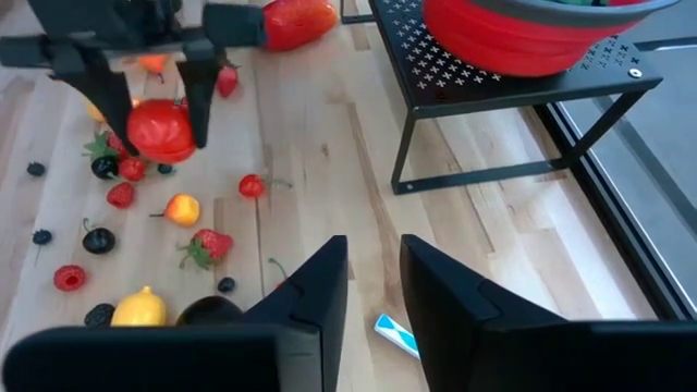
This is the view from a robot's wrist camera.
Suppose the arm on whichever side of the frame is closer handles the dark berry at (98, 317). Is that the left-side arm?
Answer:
yes
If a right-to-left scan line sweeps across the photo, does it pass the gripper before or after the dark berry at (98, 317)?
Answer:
before
